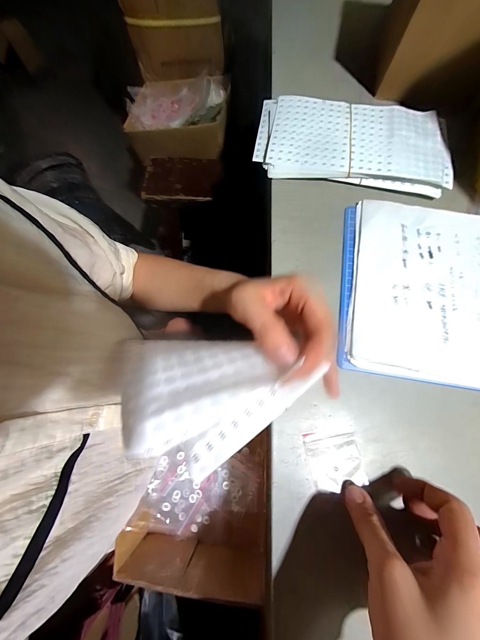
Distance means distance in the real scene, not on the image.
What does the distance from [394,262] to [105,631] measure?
748 millimetres

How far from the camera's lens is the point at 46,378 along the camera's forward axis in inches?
7.49

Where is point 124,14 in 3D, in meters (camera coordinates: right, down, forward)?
(-0.323, -0.856, 0.649)

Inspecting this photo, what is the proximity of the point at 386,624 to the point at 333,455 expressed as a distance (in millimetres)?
100

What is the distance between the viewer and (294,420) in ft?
0.76

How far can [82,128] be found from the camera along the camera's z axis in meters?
1.57

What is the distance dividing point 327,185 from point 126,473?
0.42 m

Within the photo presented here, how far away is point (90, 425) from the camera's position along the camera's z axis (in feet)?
0.74

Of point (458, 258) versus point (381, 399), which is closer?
point (381, 399)

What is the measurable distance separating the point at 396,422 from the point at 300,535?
0.15m

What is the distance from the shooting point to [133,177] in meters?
1.28

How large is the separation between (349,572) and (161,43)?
1224 millimetres

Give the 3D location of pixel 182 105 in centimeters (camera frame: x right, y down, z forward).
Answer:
(-18.7, -69.7, 75.2)

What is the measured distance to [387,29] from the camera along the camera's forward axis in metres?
0.44

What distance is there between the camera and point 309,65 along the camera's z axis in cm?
59.4

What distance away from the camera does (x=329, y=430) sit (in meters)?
0.23

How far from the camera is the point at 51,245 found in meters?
0.20

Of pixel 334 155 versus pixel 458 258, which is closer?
pixel 458 258

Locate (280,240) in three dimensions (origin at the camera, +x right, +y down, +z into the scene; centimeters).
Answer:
(5.1, -10.0, 29.2)

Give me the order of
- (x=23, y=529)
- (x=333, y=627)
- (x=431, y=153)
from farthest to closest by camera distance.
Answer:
1. (x=431, y=153)
2. (x=333, y=627)
3. (x=23, y=529)

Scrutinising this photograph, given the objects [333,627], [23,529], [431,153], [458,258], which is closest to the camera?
[23,529]

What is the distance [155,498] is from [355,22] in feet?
2.96

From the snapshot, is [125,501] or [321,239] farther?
[321,239]
